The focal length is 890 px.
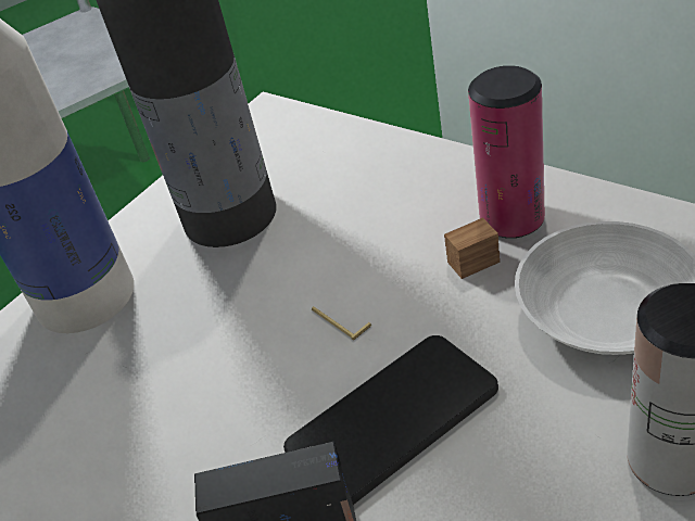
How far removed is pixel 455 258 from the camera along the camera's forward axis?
2.295 feet

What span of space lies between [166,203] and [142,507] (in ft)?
1.098

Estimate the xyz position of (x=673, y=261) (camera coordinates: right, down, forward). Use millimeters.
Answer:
(237, 0, 656)

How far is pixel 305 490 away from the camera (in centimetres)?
50.0

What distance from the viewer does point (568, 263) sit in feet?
2.243

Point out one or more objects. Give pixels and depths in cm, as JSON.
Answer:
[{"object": "bowl", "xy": [599, 281], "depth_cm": 67.4}, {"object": "can", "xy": [508, 149], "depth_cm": 66.5}, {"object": "hex key", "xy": [340, 327], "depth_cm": 68.5}]

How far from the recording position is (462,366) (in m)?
0.631

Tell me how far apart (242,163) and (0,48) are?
8.58 inches

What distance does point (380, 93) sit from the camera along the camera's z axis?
99.42 inches

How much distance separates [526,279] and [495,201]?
0.075 m

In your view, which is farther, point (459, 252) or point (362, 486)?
point (459, 252)

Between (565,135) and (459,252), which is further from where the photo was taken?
(565,135)

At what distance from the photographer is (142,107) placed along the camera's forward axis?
701 millimetres

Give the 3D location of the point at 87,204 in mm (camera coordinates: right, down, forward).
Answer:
(-202, -43, 687)

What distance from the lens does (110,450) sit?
0.637 m

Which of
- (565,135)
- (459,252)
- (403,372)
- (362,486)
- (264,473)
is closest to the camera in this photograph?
(264,473)

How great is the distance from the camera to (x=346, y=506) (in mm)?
517

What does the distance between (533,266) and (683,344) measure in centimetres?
22.2
